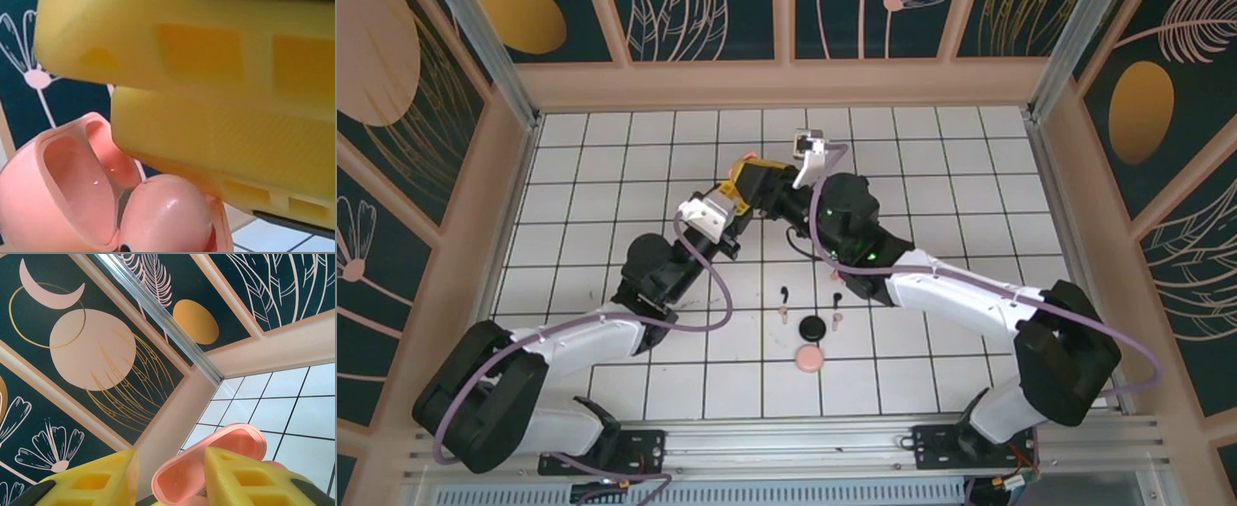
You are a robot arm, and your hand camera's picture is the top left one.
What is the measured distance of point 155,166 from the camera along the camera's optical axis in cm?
9.4

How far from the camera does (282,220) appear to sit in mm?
99

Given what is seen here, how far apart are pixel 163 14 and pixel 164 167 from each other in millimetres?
52

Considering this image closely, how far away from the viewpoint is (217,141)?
87mm

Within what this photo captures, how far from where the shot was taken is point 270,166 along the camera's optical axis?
8.3 cm

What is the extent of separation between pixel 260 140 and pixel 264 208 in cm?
1.8

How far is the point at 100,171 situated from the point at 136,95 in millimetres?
17

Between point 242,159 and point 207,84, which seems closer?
point 207,84

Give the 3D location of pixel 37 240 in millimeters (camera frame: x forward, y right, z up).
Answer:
(69, -19, -17)

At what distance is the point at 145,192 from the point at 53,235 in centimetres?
1.5

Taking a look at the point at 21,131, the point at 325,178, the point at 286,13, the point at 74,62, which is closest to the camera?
the point at 286,13

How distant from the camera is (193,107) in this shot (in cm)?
9.0

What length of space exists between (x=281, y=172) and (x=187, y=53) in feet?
0.13

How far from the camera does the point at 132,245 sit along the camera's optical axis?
0.07 meters

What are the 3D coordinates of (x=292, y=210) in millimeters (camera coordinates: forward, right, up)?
(91, 25, -17)

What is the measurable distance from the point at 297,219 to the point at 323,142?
0.02 metres

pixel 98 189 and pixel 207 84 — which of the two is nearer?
pixel 207 84

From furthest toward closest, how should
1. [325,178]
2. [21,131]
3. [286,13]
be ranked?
[21,131], [325,178], [286,13]

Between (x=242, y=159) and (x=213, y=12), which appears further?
(x=242, y=159)

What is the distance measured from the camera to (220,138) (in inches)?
3.43

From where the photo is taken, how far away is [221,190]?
0.305 feet

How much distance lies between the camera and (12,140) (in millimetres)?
520

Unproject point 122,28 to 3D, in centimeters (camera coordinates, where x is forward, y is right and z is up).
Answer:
(4.8, -0.5, 1.0)
